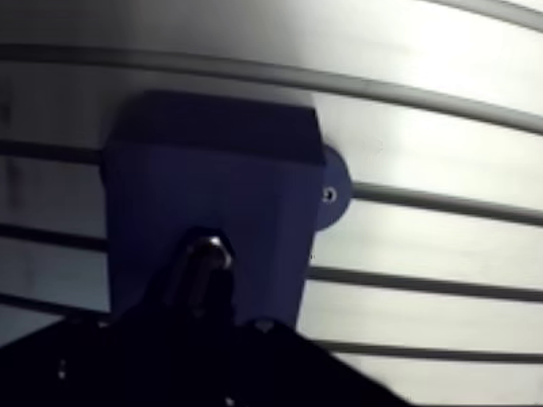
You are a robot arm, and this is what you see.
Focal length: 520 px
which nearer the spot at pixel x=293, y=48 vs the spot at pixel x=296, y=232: spot at pixel x=296, y=232
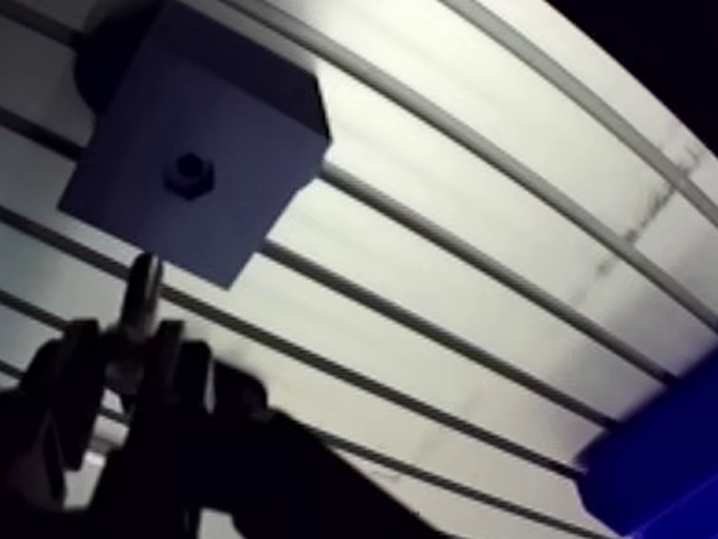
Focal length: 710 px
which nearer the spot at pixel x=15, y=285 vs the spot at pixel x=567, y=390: spot at pixel x=15, y=285
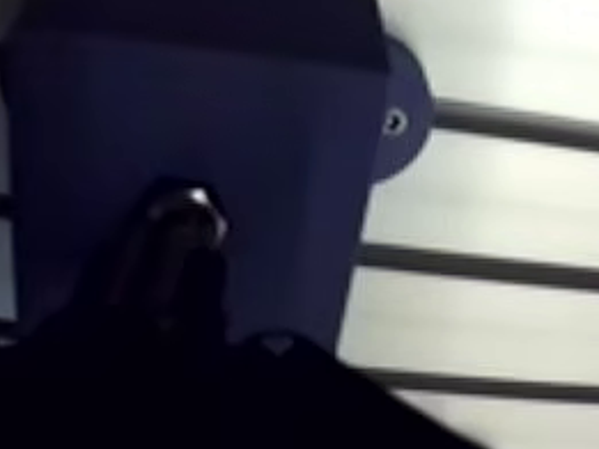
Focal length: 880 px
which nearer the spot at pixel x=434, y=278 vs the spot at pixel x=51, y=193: spot at pixel x=51, y=193
